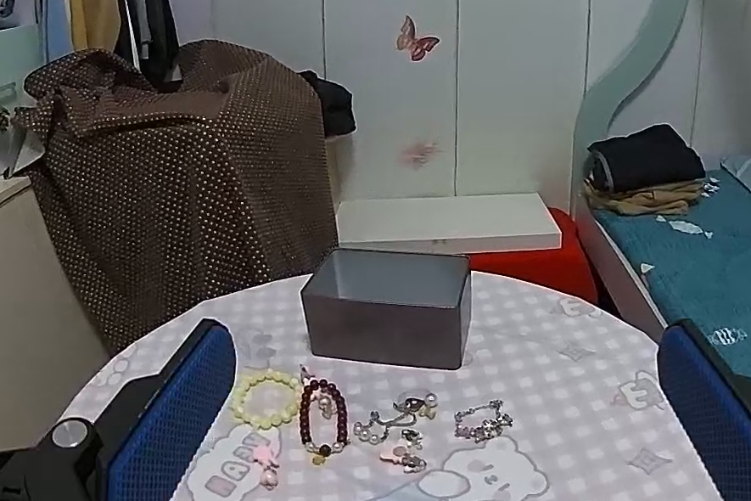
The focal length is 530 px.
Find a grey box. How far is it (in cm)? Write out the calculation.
Position in the image: (373, 307)
Endpoints: (302, 302), (469, 313)
Apparent span = √((469 − 302)² + (313 − 302)²) = 167 px
True span ≈ 14.7 cm
Depth = focal length × true span ÷ apparent span = 530 × 14.7 ÷ 167 = 46.7 cm
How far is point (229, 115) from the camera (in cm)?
86.0
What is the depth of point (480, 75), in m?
1.550
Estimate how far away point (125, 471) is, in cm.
5.9
